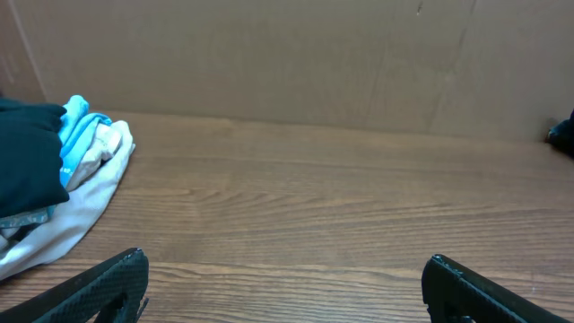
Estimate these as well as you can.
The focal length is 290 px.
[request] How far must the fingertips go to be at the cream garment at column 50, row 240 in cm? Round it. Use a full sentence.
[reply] The gap from the gripper tips to the cream garment at column 50, row 240 is around 28 cm.
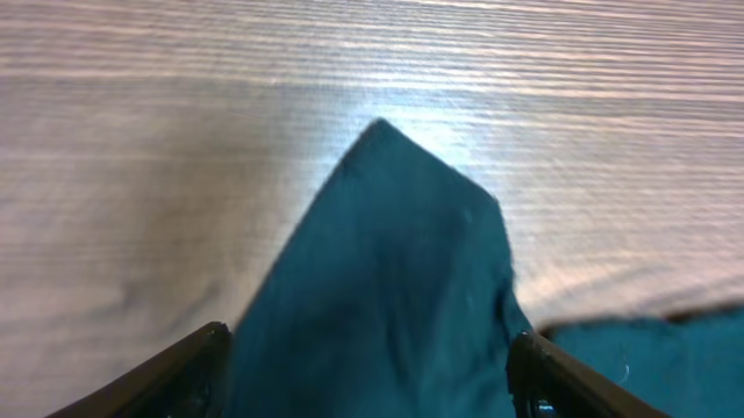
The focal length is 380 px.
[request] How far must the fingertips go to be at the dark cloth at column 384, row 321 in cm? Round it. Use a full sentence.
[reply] The gap from the gripper tips to the dark cloth at column 384, row 321 is around 9 cm.
